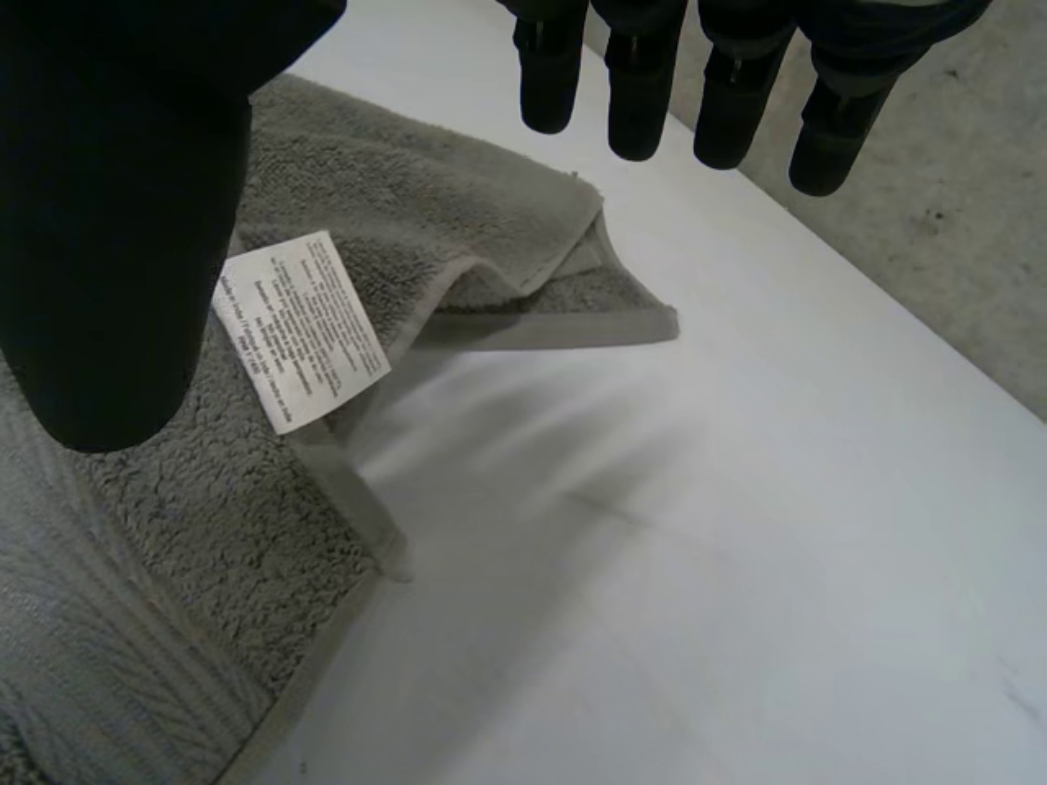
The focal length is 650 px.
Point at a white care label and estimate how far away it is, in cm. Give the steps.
Position in the image: (292, 314)
Edge pixels: (260, 249), (338, 405)
Size in the image = sqrt((338 - 260)^2 + (405 - 249)^2) = 174 px
Real size ≈ 4.5 cm
Depth = focal length * real size / size in the image = 650 * 4.5 / 174 = 16.8 cm
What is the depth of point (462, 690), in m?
0.180
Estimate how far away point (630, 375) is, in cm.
32.3
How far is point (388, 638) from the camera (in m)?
0.180
